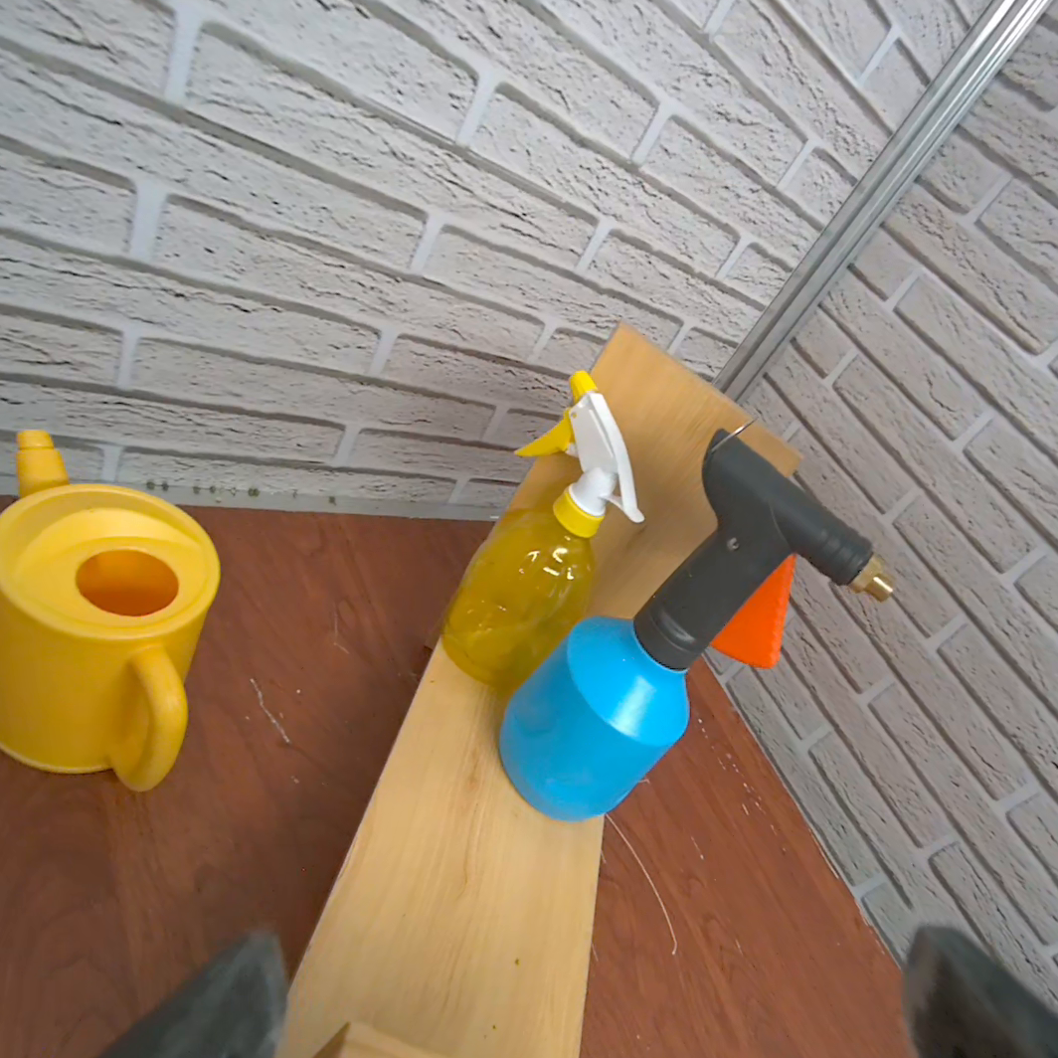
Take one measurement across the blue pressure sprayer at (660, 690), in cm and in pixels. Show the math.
Physical size ≈ 23.9 cm
Endpoints: (558, 819), (813, 500)
Apparent size = √((813 - 558)² + (819 - 500)²) = 408 px
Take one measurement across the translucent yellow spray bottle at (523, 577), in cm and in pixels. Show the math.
Physical size ≈ 19.2 cm
Endpoints: (466, 671), (617, 425)
Apparent size = √((617 - 466)² + (671 - 425)²) = 289 px
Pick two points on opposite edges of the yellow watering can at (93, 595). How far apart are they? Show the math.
Physical size ≈ 14.9 cm
Endpoints: (55, 770), (118, 487)
Apparent size = √((118 - 55)² + (770 - 487)²) = 290 px
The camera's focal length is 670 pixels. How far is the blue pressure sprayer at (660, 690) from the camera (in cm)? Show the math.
Distance from the camera = focal length · physical size / apparent size = 670 · 23.9 / 408 = 39.2 cm
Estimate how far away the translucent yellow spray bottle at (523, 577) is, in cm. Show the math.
Distance from the camera = focal length · physical size / apparent size = 670 · 19.2 / 289 = 44.5 cm
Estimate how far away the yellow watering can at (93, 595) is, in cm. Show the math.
Distance from the camera = focal length · physical size / apparent size = 670 · 14.9 / 290 = 34.4 cm
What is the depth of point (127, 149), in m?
0.381
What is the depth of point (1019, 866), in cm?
61.8
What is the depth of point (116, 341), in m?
0.453
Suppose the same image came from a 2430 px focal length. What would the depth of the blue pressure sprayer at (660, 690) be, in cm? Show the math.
Distance from the camera = focal length · physical size / apparent size = 2430 · 23.9 / 408 = 142.3 cm
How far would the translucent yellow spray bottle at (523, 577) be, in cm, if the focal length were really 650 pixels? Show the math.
Distance from the camera = focal length · physical size / apparent size = 650 · 19.2 / 289 = 43.2 cm
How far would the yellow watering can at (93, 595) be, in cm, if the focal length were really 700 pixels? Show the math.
Distance from the camera = focal length · physical size / apparent size = 700 · 14.9 / 290 = 36.0 cm
